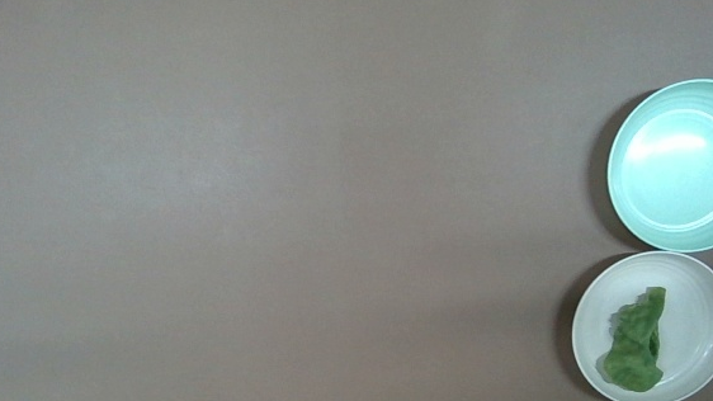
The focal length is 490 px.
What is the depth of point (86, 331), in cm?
62.9
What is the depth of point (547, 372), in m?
0.631
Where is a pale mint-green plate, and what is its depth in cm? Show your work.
Position in the image: (683, 151)
Edge pixels: (681, 83), (681, 250)
Apparent span = 250 - 83 = 167 px
Real span ≈ 19.4 cm
Depth = focal length · real span / apparent span = 490 · 19.4 / 167 = 56.9 cm
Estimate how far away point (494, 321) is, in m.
0.622
